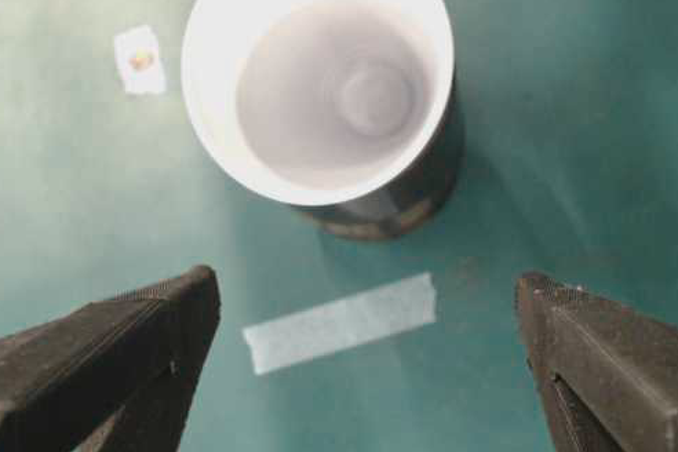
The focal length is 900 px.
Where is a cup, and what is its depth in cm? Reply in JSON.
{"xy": [317, 65], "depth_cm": 31.3}
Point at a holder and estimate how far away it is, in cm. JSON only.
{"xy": [401, 203], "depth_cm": 28.3}
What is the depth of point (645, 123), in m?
0.322
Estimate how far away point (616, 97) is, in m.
0.326
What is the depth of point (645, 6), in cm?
33.3
